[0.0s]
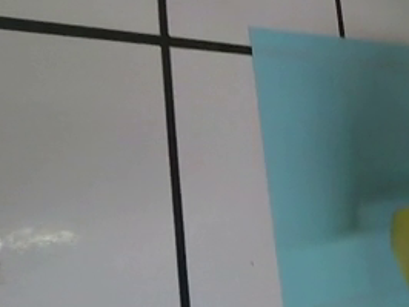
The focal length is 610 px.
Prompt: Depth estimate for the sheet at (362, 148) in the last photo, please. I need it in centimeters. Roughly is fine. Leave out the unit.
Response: 27

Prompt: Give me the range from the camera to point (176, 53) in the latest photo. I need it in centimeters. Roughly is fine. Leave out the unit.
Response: 21

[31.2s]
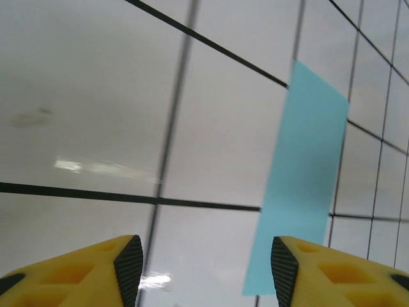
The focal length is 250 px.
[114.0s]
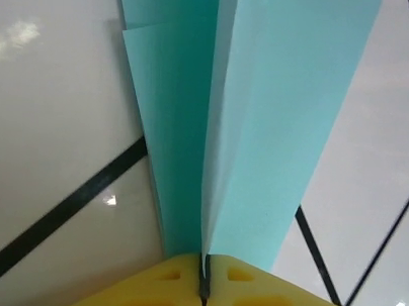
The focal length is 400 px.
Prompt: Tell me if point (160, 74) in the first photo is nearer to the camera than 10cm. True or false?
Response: False

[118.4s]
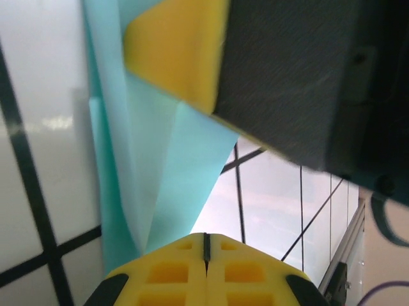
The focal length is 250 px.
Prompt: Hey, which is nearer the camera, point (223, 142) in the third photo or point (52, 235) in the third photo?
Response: point (52, 235) in the third photo

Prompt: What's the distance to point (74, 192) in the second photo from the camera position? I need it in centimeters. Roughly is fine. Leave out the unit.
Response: 12

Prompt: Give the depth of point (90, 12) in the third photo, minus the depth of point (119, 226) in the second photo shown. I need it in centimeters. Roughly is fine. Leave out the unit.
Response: -5

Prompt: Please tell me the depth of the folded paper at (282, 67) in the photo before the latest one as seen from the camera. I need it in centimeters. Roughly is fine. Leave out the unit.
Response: 11

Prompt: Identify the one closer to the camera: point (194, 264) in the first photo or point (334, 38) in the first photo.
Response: point (194, 264) in the first photo

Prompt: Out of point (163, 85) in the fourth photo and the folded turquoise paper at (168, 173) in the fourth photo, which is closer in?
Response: point (163, 85) in the fourth photo

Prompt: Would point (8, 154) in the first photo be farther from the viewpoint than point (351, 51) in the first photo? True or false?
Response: False

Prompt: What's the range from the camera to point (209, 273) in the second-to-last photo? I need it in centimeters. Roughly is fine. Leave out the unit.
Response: 8

